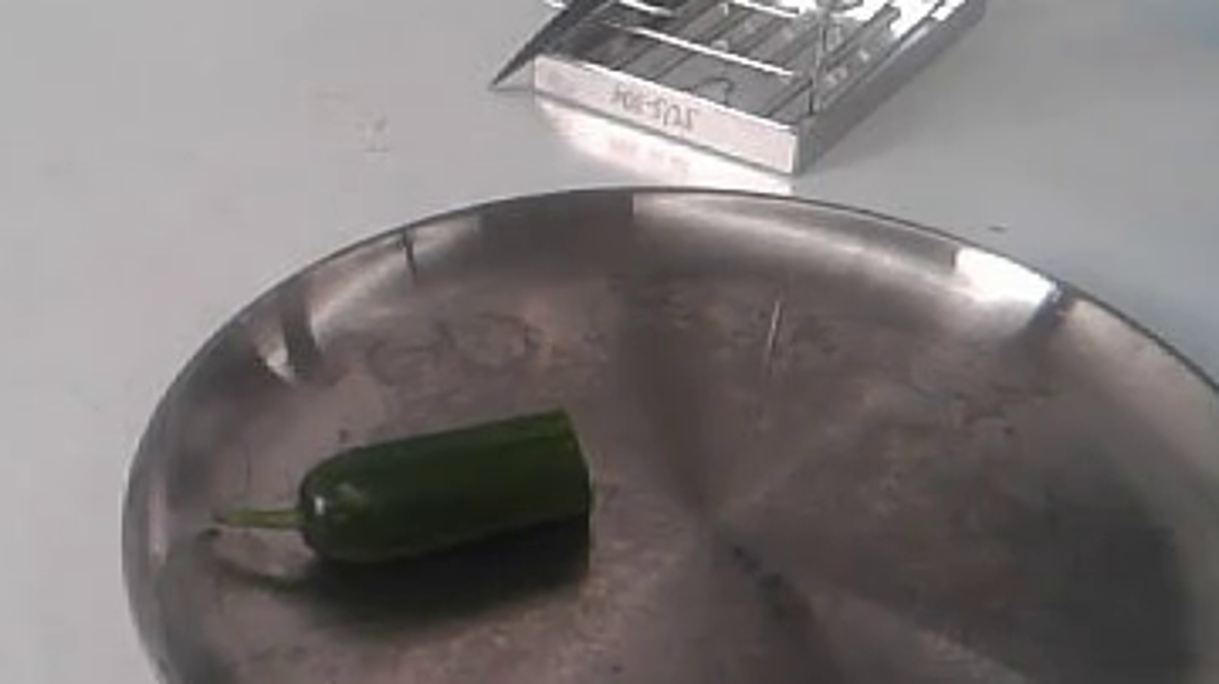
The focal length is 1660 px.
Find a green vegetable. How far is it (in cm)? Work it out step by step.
Location: (397, 499)
Endpoints: (271, 527), (585, 458)
Size in pixels = √((585 - 271)² + (527 - 458)²) = 321 px
Physical size ≈ 7.1 cm
Distance from the camera = focal length · physical size / size in pixels = 1660 · 7.1 / 321 = 36.7 cm
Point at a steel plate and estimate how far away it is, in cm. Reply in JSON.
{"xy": [939, 651], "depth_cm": 34.4}
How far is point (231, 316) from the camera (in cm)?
45.1
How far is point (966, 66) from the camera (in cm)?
59.5
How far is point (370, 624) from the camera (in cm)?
34.9
